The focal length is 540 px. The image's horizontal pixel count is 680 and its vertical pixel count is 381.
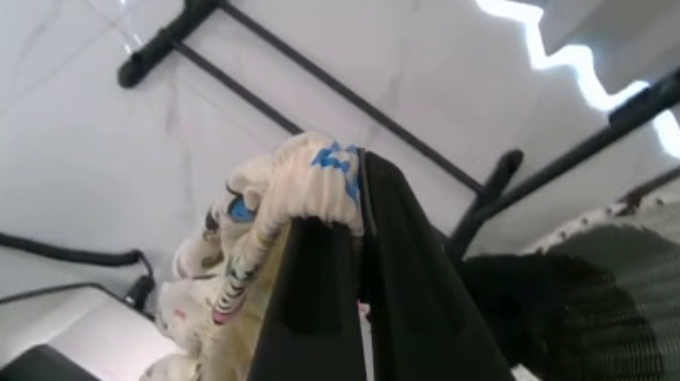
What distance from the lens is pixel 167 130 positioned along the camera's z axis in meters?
1.037

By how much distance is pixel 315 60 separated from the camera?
1.174 metres

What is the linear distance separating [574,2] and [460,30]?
24.3cm

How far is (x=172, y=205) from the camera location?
0.993 m

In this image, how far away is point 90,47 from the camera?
1052 millimetres

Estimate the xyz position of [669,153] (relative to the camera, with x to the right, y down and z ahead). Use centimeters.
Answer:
(76.8, -8.6, 130.1)

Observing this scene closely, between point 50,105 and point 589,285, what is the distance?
1.060m

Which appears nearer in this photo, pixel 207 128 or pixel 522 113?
pixel 207 128

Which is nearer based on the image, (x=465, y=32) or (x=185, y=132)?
(x=185, y=132)

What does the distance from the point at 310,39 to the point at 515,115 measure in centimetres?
49.3

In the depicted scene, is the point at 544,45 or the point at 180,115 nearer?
the point at 180,115

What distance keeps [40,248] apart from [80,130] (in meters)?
0.237

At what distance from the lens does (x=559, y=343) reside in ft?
3.492

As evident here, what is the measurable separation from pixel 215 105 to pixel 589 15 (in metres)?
0.811

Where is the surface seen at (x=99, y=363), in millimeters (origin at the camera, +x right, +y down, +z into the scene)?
(-296, 214, 646)

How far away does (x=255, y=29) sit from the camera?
1.153m

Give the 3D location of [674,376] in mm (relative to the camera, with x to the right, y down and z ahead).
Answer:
(556, 311, 931)

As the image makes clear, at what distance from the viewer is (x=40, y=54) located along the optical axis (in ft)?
3.346

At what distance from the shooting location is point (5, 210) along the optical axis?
2.979 ft

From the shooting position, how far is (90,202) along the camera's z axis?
95.4cm

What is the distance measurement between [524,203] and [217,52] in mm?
730
